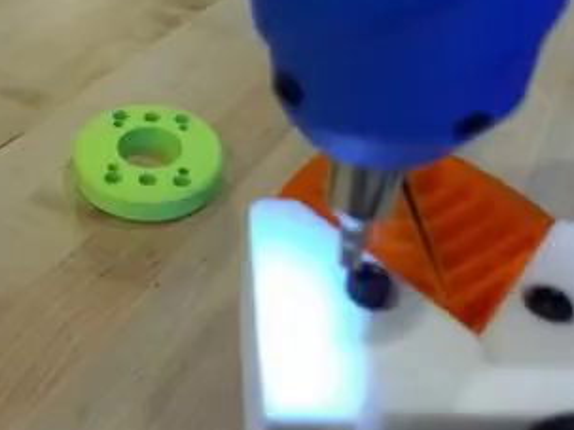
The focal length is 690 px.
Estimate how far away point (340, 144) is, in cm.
10.0
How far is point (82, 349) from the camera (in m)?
0.320
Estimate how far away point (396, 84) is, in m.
0.090
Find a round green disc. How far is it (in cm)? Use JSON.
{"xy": [148, 146], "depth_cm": 42.8}
